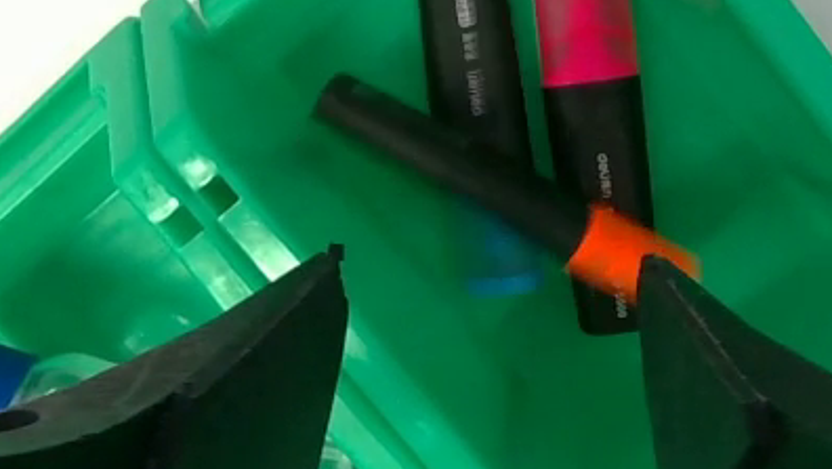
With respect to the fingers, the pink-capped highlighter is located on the right.
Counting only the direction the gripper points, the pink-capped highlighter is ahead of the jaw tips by 9.5 cm.
